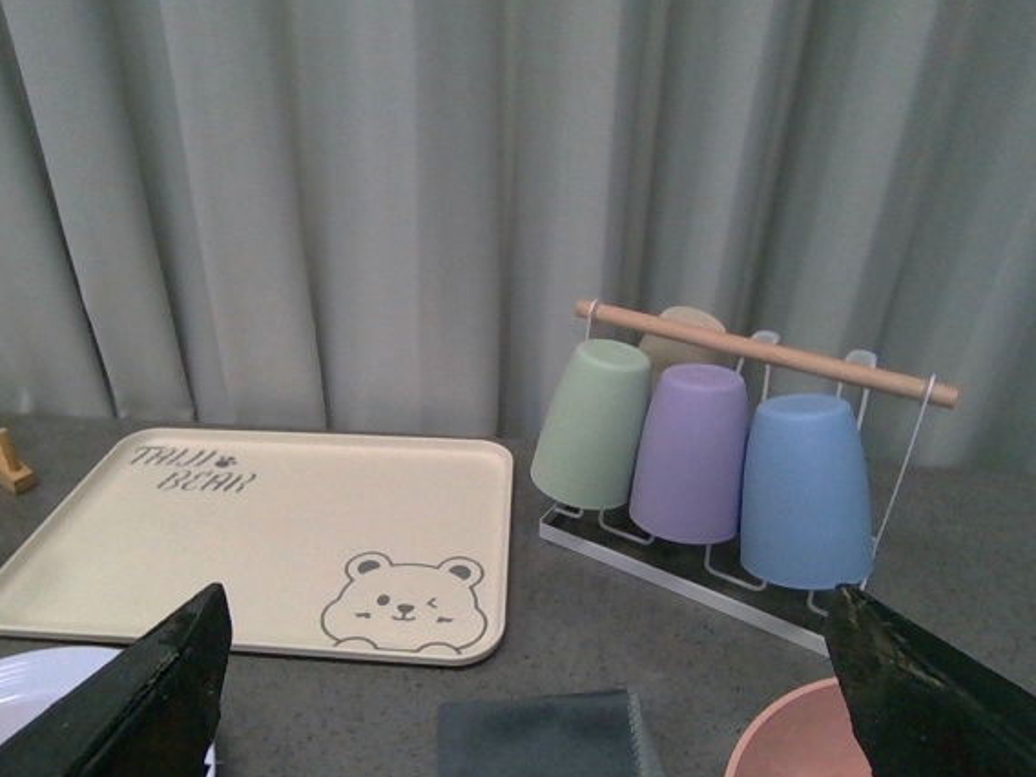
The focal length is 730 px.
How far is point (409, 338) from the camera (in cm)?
67.9
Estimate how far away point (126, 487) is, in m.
0.649
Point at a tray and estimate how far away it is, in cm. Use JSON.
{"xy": [352, 548], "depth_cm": 57.5}
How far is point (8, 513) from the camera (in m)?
0.623
